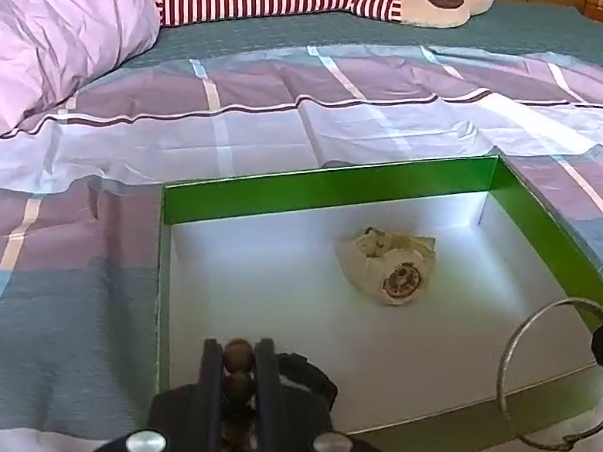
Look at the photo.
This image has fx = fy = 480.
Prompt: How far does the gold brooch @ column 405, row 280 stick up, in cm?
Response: 2.7

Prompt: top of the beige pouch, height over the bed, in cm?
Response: 4.0

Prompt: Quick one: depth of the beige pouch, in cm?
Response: 31.4

